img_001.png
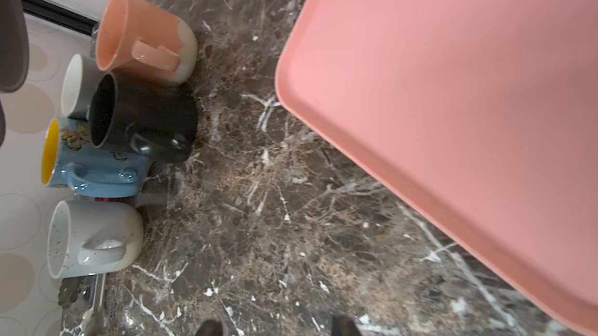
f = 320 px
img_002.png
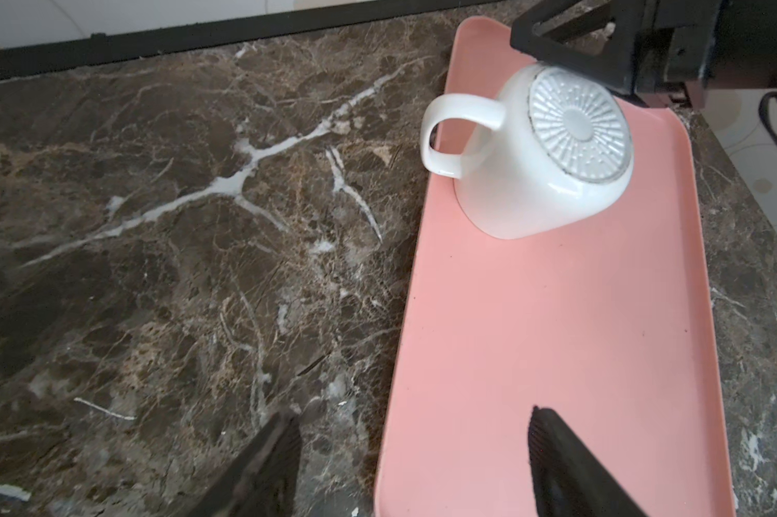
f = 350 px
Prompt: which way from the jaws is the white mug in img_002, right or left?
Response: right

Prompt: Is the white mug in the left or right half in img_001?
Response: left

